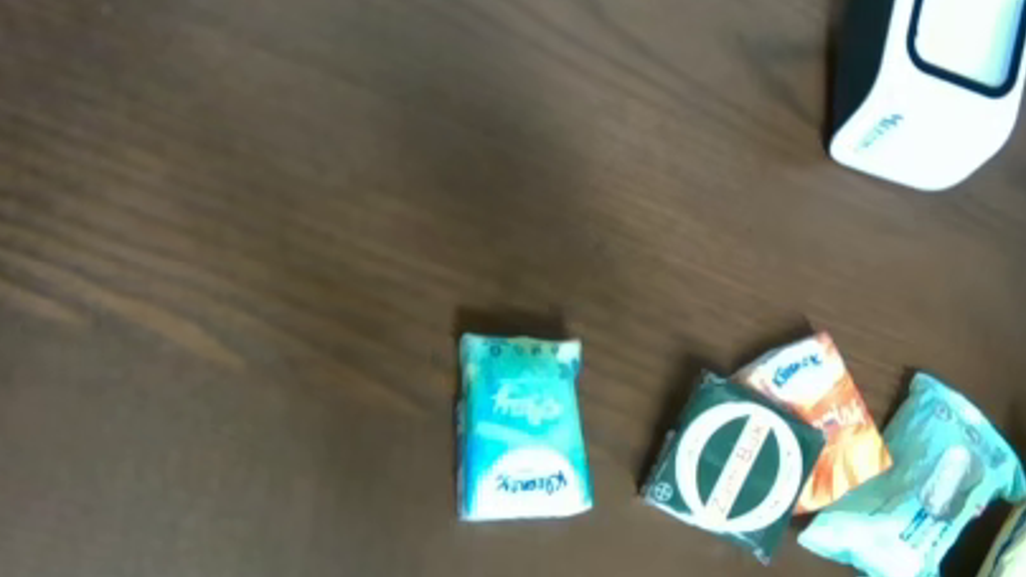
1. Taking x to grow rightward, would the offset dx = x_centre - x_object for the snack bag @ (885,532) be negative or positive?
negative
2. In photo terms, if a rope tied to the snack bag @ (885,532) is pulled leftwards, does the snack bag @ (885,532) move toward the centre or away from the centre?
toward the centre
